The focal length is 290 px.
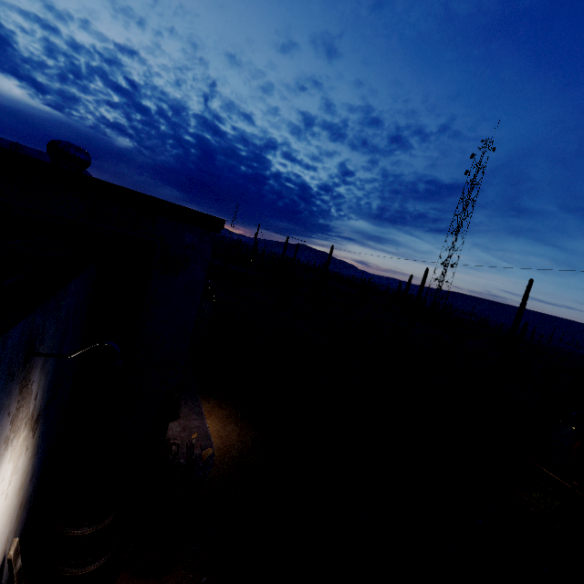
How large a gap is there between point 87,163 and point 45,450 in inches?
175

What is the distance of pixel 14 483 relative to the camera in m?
2.28

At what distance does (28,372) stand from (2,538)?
1514 mm

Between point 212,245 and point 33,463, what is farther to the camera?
point 212,245

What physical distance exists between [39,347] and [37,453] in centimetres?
169

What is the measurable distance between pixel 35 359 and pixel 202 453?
5.48 m

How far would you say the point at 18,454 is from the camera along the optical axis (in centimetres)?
222

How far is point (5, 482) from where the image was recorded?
2.02 metres

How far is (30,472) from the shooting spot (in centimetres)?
283

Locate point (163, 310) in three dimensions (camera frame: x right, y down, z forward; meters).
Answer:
(-2.22, 0.32, 5.05)

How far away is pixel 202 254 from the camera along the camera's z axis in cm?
514

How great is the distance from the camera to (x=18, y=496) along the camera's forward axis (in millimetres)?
2553

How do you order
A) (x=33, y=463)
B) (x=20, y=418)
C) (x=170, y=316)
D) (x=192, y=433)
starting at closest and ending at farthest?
1. (x=20, y=418)
2. (x=33, y=463)
3. (x=170, y=316)
4. (x=192, y=433)

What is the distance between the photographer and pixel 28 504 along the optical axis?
312 centimetres

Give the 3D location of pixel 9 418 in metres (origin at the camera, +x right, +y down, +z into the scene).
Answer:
(-1.74, 0.78, 1.80)

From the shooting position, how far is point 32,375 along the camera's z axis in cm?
210

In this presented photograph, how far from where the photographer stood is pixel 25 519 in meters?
3.11

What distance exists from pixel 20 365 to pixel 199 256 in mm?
3512

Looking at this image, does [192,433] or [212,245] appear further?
[192,433]

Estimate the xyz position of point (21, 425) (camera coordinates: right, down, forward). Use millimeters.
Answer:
(-1960, 968, 2115)

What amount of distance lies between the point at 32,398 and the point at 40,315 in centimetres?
79

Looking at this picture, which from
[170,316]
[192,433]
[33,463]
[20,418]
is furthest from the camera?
[192,433]
